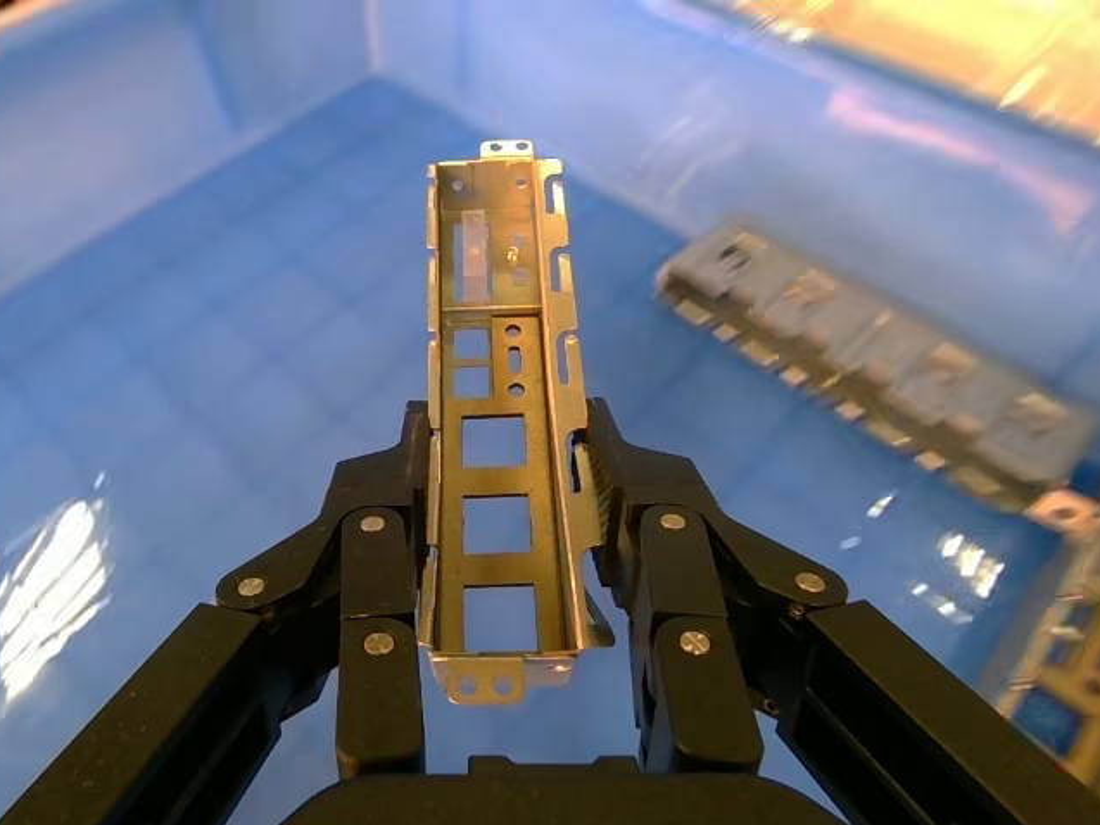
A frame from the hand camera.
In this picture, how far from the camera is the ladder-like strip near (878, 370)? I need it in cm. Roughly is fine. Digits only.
20
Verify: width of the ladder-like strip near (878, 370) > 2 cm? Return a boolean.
True
